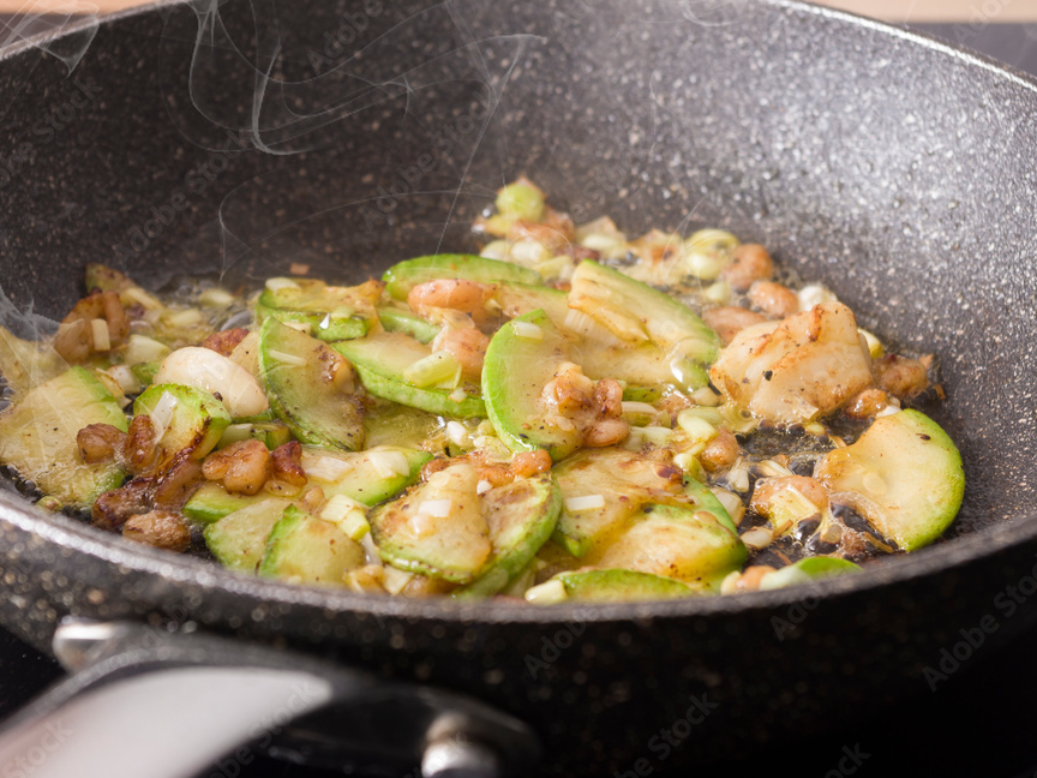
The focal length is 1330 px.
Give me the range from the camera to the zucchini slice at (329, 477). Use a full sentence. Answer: Relative to the camera, the zucchini slice at (329, 477) sits at a depth of 10.8 inches.
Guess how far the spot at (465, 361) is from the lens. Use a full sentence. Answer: The distance from the camera to the spot at (465, 361) is 11.7 inches.
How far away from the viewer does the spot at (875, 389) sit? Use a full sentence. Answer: The spot at (875, 389) appears at a camera distance of 11.9 inches.
